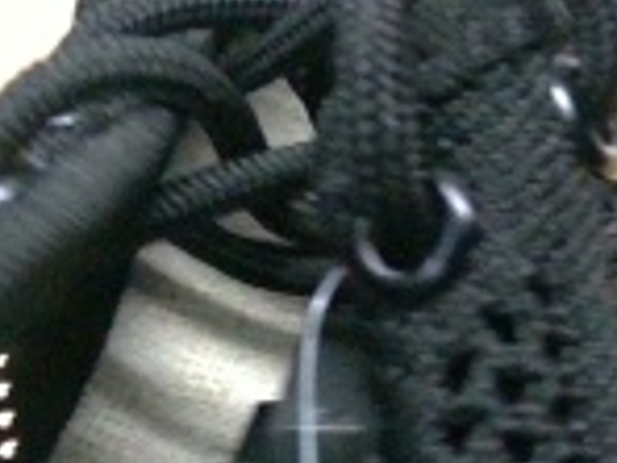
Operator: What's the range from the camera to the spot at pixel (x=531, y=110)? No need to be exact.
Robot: around 9 cm
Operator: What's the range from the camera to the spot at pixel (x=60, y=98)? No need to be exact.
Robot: around 10 cm
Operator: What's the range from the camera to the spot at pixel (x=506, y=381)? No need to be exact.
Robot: around 8 cm
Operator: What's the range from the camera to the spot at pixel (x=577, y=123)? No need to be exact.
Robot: around 9 cm
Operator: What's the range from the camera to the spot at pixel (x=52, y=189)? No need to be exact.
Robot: around 9 cm
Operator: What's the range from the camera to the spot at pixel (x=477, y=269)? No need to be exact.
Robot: around 8 cm
